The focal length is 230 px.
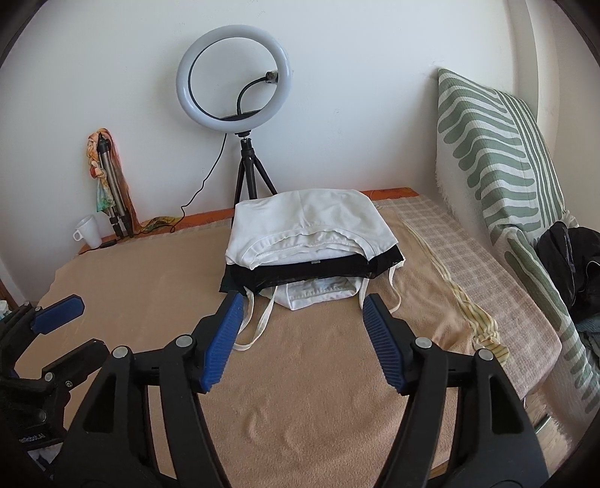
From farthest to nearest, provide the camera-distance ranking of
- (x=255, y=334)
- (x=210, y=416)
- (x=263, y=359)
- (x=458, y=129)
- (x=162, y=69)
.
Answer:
(x=458, y=129) → (x=162, y=69) → (x=255, y=334) → (x=263, y=359) → (x=210, y=416)

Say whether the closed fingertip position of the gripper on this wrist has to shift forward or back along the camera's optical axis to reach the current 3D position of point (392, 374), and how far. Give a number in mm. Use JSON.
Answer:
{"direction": "back", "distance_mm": 62}

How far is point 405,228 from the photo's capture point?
0.47 metres

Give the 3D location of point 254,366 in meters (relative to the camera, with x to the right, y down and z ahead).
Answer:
(-0.059, 0.165, 0.252)

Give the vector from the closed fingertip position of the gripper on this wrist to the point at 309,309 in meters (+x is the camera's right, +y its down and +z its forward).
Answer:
(0.011, 0.071, 0.195)

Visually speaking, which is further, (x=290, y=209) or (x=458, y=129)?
(x=458, y=129)

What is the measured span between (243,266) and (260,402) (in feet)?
0.60

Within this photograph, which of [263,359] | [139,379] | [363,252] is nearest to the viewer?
[139,379]

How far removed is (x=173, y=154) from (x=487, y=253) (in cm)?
80.1

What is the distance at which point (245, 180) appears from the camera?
590mm

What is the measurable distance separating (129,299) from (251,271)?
0.28m

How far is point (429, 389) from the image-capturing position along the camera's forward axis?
1.90 inches

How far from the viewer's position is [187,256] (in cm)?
44.9

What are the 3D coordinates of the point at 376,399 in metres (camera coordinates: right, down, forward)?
(0.084, 0.185, 0.202)

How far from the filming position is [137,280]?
0.39 meters

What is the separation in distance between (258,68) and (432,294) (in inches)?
23.48

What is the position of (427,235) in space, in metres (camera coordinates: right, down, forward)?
(0.279, 0.001, 0.458)

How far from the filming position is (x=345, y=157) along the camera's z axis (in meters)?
0.61

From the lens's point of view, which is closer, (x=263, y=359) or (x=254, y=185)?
(x=263, y=359)

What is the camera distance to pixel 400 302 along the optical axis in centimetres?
30.8

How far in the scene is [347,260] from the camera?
1.115 feet

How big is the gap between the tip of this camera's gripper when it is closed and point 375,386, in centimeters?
18.4

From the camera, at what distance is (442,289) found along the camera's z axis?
0.32 m

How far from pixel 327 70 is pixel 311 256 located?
0.47 meters

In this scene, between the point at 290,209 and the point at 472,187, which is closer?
the point at 290,209

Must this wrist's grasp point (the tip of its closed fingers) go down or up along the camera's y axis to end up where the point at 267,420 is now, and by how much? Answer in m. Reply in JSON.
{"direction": "down", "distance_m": 0.168}

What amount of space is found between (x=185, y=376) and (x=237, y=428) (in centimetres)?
21.7
